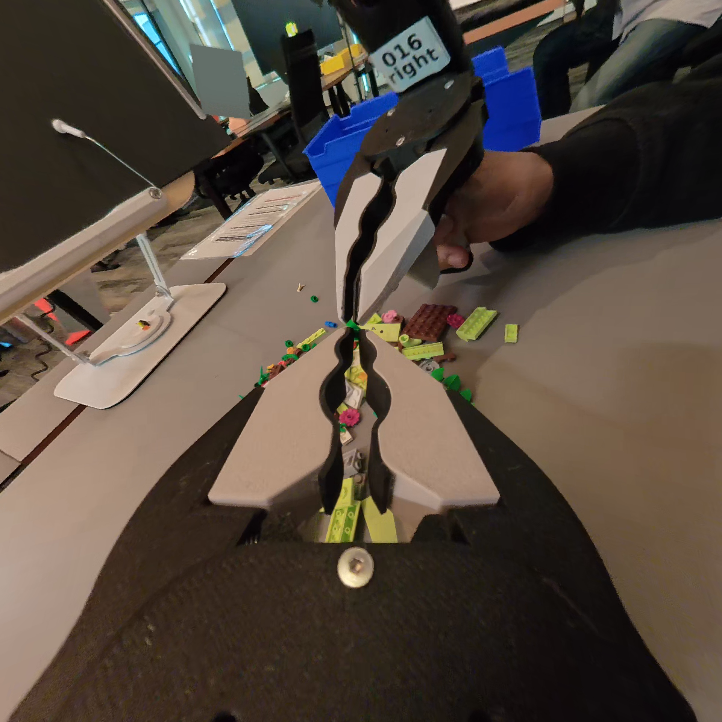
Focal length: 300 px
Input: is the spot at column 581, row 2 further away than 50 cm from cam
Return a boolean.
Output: true
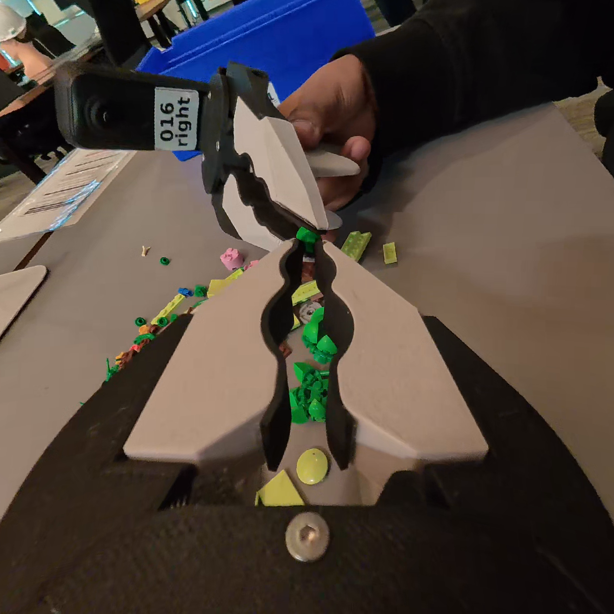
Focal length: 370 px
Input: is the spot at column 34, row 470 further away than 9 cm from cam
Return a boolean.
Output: false
